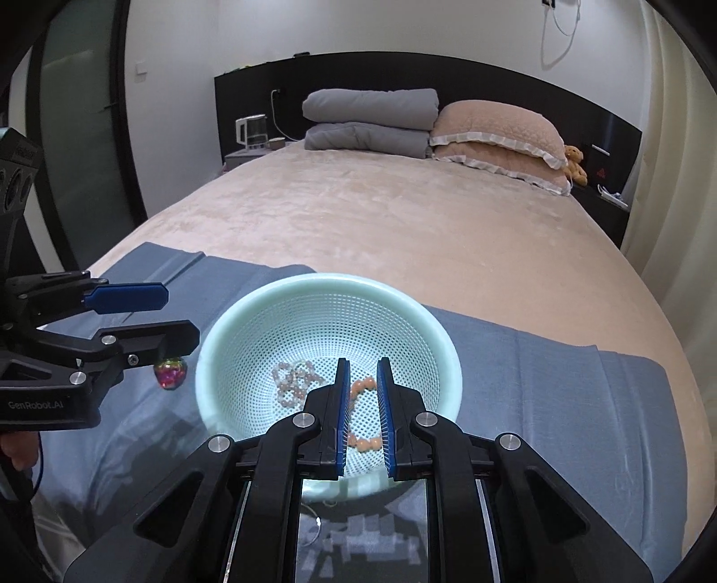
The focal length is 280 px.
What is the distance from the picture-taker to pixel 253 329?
0.813ft

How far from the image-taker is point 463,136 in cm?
99.4

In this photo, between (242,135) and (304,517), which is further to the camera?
(242,135)

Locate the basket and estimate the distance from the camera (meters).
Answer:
(332, 287), 0.274 meters

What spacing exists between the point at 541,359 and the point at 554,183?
105.8 centimetres

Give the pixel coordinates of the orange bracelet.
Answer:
(365,444)

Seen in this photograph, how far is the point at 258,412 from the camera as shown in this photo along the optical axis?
0.754ft

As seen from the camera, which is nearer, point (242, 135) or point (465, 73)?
point (465, 73)

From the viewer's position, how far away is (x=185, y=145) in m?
1.453

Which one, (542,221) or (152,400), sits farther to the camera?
(542,221)

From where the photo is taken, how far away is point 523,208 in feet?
2.221

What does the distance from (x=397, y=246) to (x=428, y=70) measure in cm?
133.0

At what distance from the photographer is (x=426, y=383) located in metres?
0.224

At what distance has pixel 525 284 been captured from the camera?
0.398 m

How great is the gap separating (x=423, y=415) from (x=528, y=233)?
0.633 metres

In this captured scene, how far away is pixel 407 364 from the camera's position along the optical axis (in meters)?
0.257

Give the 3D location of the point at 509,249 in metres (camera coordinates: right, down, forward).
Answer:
(0.300, -0.097, 0.484)

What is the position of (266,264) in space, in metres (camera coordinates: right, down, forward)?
(-0.143, -0.053, 0.414)

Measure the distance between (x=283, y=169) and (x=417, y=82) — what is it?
971 mm
